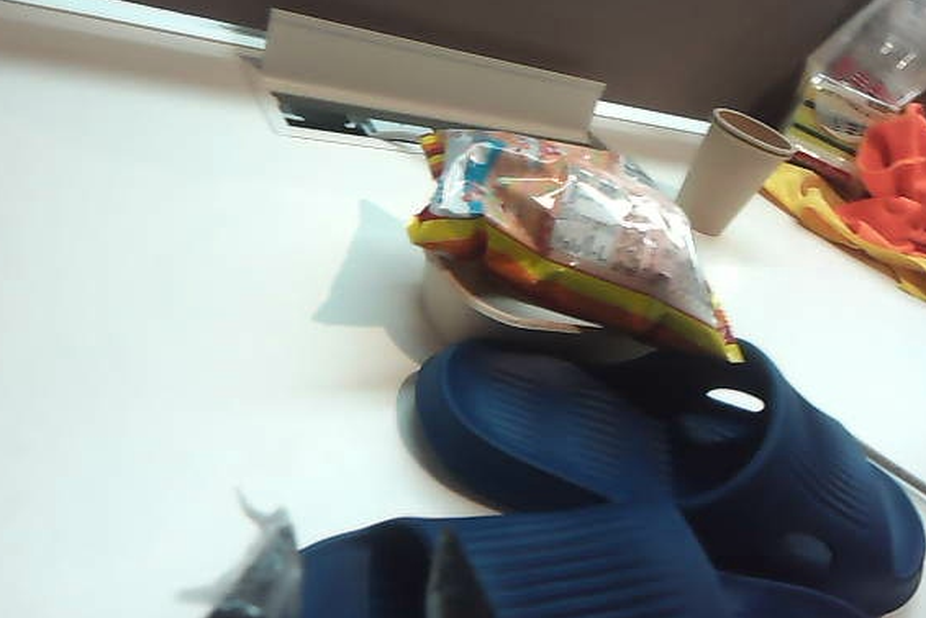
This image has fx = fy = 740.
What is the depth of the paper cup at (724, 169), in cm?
66.8
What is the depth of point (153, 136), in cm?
48.5
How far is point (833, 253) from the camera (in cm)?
78.6
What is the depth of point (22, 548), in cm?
24.4
